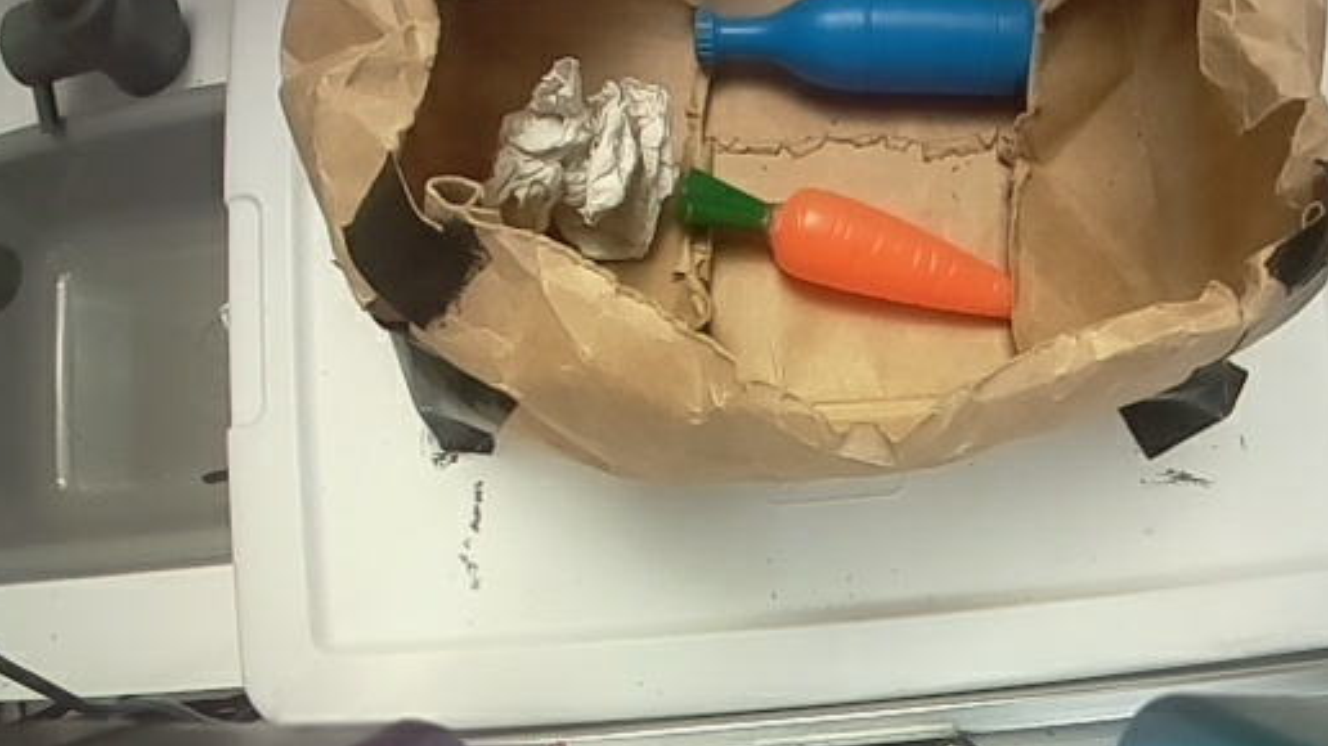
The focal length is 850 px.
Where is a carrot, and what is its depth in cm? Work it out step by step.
Position in the image: (886, 253)
Endpoints: (681, 192), (1010, 302)
Apparent span = sqrt((1010 - 681)^2 + (302 - 192)^2) = 347 px
Physical span: about 11.0 cm
Depth = focal length * physical span / apparent span = 850 * 11.0 / 347 = 26.9 cm
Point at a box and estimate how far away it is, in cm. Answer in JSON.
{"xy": [629, 402], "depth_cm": 16.6}
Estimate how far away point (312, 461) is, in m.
0.29
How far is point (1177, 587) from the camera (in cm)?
27.7
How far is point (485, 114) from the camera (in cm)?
29.1
